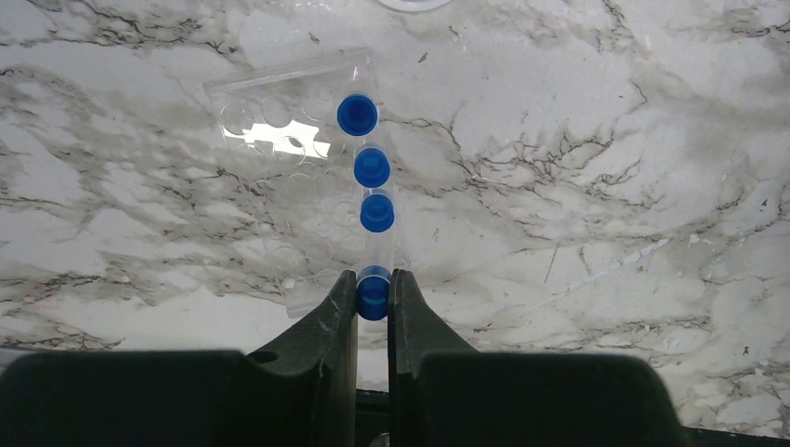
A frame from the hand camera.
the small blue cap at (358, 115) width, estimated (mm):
14
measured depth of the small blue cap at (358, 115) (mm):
137
